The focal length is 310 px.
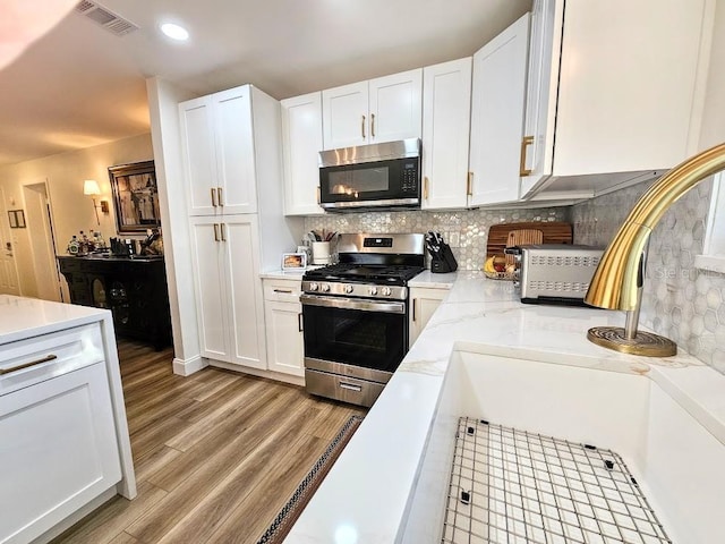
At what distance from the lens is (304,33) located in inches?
70.6

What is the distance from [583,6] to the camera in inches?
33.3

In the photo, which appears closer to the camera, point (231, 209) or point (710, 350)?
point (710, 350)

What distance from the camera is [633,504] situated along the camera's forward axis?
54cm

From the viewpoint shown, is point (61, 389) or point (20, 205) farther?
point (20, 205)

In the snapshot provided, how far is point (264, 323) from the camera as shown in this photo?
2395mm

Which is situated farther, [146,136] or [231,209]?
[146,136]

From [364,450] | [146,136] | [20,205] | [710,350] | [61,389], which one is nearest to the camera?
[364,450]

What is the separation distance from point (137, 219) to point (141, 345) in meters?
1.56

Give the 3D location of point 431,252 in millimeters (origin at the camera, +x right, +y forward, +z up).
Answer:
(506, 2262, 146)

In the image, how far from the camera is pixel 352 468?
0.39m

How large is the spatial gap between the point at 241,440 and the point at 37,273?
590cm

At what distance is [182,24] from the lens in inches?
67.4

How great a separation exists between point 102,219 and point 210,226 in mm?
2919

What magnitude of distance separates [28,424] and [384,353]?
5.25 ft

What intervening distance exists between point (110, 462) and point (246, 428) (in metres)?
0.70

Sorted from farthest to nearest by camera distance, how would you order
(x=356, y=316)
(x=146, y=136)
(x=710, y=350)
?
(x=146, y=136) → (x=356, y=316) → (x=710, y=350)

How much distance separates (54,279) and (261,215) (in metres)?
5.09

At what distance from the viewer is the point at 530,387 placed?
771mm

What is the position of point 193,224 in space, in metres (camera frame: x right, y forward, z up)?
(-1.40, 2.54, 0.39)

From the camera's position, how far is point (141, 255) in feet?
11.0

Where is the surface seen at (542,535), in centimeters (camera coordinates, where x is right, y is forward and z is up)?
(28, 48, -42)

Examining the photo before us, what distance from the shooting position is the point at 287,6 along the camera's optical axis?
1.57 meters
